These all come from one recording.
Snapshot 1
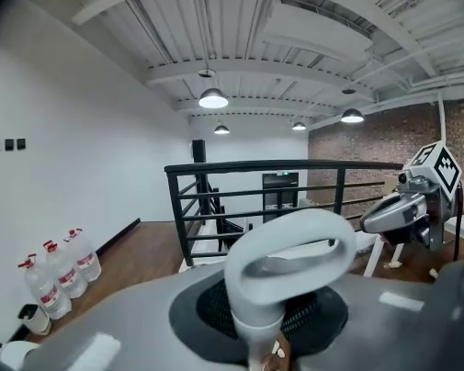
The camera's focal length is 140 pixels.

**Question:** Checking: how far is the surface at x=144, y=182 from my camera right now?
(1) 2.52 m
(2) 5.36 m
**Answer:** (1) 2.52 m

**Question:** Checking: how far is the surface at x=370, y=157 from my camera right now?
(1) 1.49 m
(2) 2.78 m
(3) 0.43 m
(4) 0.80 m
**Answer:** (2) 2.78 m

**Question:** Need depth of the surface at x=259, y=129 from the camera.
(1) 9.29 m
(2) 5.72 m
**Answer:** (2) 5.72 m

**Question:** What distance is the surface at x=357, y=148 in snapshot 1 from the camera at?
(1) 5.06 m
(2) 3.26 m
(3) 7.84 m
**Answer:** (2) 3.26 m

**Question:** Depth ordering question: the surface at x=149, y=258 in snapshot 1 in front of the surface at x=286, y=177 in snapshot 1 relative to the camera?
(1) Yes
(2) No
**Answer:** (1) Yes

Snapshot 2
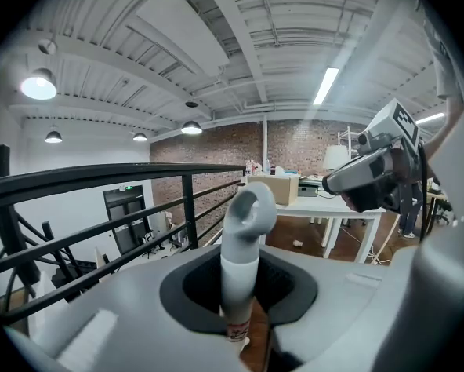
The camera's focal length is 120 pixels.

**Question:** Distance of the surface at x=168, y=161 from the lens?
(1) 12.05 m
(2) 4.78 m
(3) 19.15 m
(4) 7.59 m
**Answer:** (2) 4.78 m

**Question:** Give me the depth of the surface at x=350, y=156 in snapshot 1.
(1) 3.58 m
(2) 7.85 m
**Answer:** (1) 3.58 m

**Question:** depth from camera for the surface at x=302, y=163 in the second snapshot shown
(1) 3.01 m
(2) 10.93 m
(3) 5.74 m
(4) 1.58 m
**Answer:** (1) 3.01 m

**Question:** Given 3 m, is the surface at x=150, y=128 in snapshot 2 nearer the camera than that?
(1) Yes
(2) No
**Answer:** (2) No

